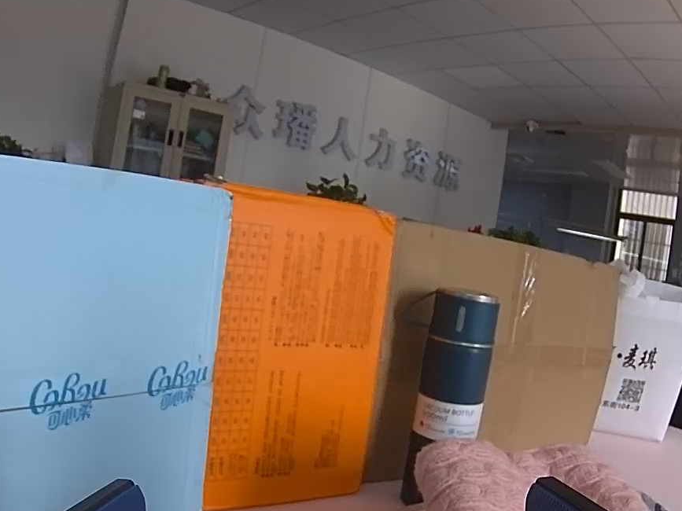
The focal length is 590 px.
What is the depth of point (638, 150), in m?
5.299
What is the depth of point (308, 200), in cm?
51.4
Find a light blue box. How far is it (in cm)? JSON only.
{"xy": [21, 316], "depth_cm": 29.8}
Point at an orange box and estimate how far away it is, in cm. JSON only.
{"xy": [310, 263], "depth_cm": 52.3}
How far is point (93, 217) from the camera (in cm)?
32.5
